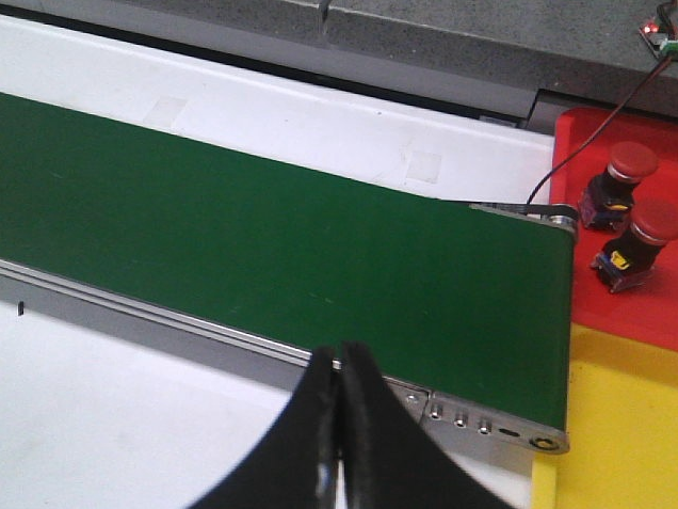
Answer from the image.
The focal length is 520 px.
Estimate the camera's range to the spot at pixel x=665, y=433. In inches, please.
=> Approximately 14.4 inches
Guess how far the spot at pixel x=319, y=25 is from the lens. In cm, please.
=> Approximately 52.3 centimetres
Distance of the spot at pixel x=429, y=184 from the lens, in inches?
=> Approximately 19.8 inches
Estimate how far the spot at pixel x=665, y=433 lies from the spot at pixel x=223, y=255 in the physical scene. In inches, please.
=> Approximately 12.8 inches
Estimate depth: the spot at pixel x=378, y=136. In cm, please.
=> Approximately 54.2 centimetres
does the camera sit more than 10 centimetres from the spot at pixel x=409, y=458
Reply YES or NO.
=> NO
